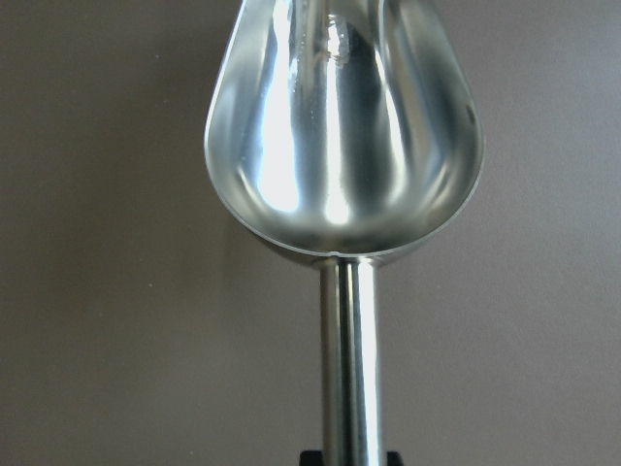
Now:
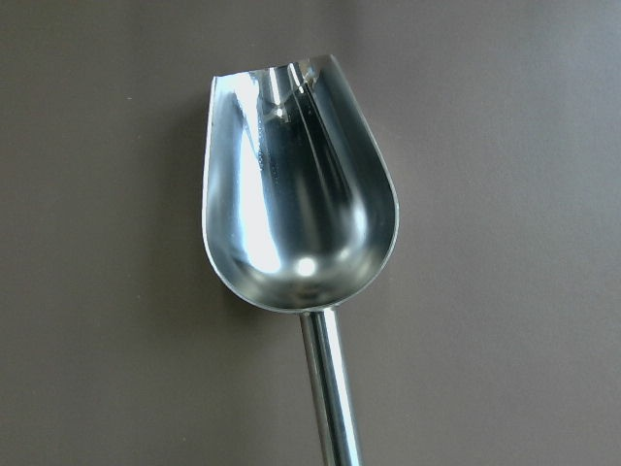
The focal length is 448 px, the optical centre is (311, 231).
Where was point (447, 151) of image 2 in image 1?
[506, 153]
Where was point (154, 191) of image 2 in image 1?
[178, 165]
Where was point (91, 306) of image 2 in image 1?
[94, 290]
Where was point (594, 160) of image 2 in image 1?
out of view
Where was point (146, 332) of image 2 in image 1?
[156, 325]
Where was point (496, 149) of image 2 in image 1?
[557, 155]
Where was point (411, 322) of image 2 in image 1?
[454, 335]
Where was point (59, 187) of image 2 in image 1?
[65, 149]
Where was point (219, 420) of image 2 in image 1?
[234, 431]
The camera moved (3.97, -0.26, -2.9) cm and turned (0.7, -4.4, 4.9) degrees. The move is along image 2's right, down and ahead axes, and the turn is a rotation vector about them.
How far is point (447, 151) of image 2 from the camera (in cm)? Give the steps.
Match in image 1: (506, 153)
Lens distortion: small
With the camera's turn undone = (506, 153) rotated by (-0.7, 4.4, -4.9) degrees = (540, 137)
Disparity in x = 540 − 447 = 93 px
Pixels from centre = 540 − 311 = 229 px
Depth = (focal length × move right − pixels from centre × move ahead) ÷ disparity = (448 × 3.97 − 229 × (-2.9)) ÷ 93 = (1778.56 − (-664.1)) ÷ 93 = 2442.66 ÷ 93 = 26.3 cm
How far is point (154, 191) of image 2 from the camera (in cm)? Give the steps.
Match in image 1: (178, 165)
Lens distortion: small
With the camera's turn undone = (178, 165) rotated by (-0.7, 4.4, -4.9) degrees = (210, 182)
Disparity in x = 210 − 154 = 56 px
Pixels from centre = 210 − 311 = -101 px
Depth = (focal length × move right − pixels from centre × move ahead) ÷ disparity = (448 × 3.97 − (-101) × (-2.9)) ÷ 56 = (1778.56 − 292.9) ÷ 56 = 1485.66 ÷ 56 = 26.5 cm
